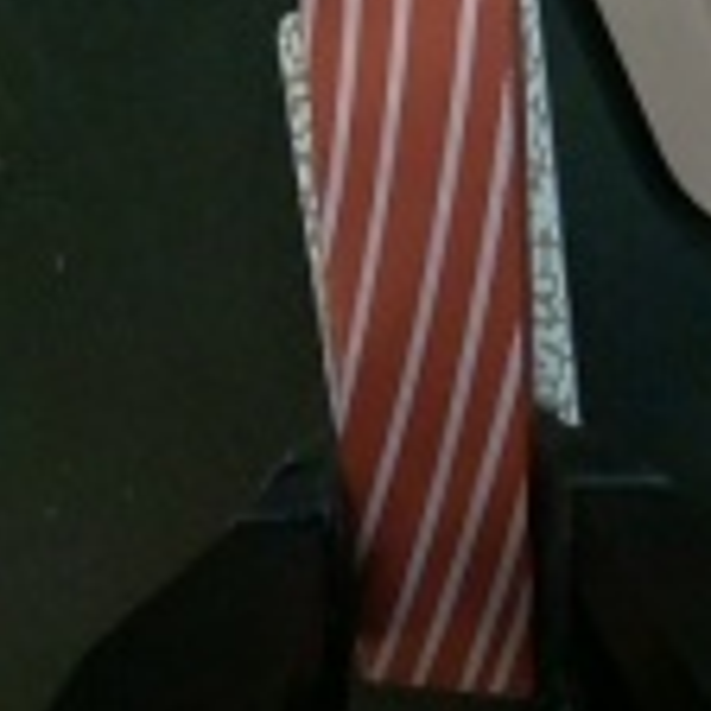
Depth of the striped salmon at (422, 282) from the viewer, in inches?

5 inches from the camera.

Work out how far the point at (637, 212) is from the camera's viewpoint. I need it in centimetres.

The depth is 16 centimetres.

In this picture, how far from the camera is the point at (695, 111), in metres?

Around 0.15 metres.

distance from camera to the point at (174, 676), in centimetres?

9 centimetres.

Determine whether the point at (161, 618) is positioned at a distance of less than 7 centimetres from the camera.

No.

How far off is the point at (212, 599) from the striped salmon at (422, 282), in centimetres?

Around 4 centimetres.

